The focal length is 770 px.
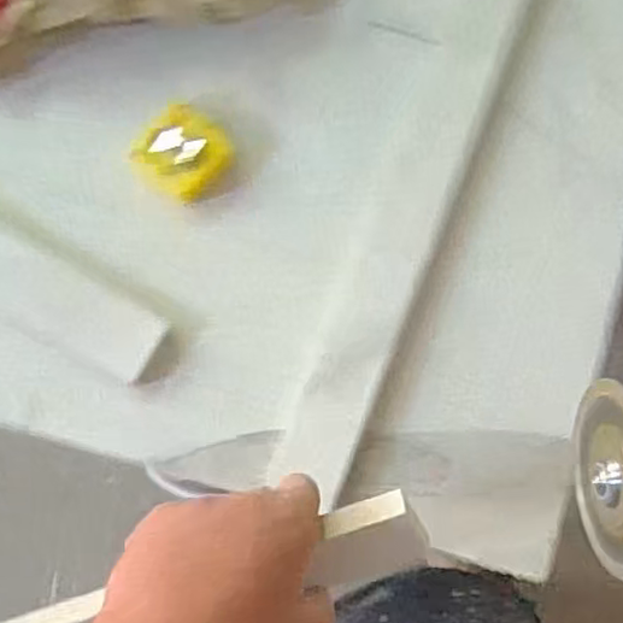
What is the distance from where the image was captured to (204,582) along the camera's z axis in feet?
1.033

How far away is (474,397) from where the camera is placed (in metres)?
0.552

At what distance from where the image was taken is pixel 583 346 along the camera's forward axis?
0.557m

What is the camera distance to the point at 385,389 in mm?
551

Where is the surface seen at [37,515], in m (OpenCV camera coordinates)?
(-0.468, 0.352, 1.309)

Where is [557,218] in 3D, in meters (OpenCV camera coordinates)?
(0.182, -0.066, 0.575)

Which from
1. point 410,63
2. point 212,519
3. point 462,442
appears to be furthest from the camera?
point 410,63

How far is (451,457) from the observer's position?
0.545 meters

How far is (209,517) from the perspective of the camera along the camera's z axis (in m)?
0.340

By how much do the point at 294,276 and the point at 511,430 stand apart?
193 mm

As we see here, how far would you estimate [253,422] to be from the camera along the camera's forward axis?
0.551m

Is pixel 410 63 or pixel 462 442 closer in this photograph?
pixel 462 442

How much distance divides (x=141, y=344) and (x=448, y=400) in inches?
8.78

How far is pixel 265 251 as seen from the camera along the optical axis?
0.577 metres

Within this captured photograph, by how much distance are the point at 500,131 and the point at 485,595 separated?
0.519m

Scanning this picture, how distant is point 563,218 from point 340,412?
0.717 ft

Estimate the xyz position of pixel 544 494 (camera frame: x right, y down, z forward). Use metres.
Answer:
(0.167, 0.132, 0.529)

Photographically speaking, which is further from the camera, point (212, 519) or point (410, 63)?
point (410, 63)

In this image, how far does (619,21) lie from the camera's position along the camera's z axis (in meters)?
0.630

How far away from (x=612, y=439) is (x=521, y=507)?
7.17 inches

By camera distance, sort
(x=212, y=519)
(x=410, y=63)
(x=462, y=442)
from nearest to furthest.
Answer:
(x=212, y=519), (x=462, y=442), (x=410, y=63)

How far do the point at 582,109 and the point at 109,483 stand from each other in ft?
3.379

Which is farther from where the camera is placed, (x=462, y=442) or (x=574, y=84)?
(x=574, y=84)
